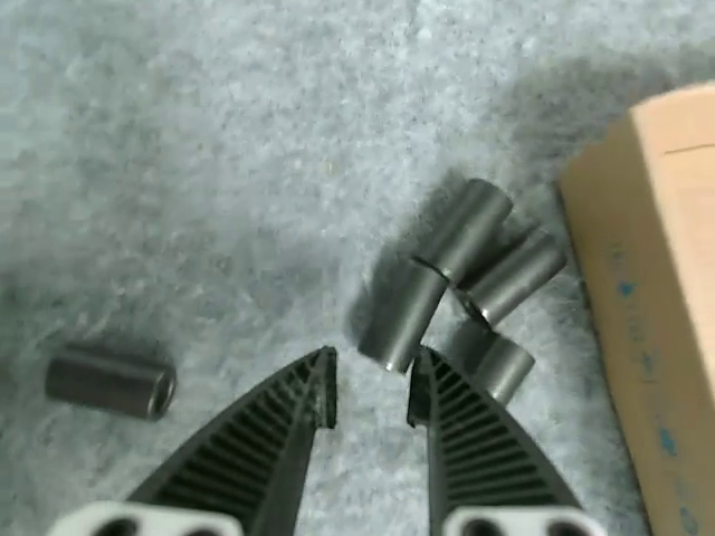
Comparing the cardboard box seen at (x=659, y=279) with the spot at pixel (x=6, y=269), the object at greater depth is the spot at pixel (x=6, y=269).
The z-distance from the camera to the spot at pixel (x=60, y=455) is 6.4 in.
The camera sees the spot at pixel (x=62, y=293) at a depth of 6.7 in.
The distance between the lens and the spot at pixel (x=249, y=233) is 7.0 in.
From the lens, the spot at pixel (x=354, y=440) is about 6.5 in away.
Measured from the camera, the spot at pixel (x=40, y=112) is 7.1 in away.
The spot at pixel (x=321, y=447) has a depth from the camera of 6.5 in.
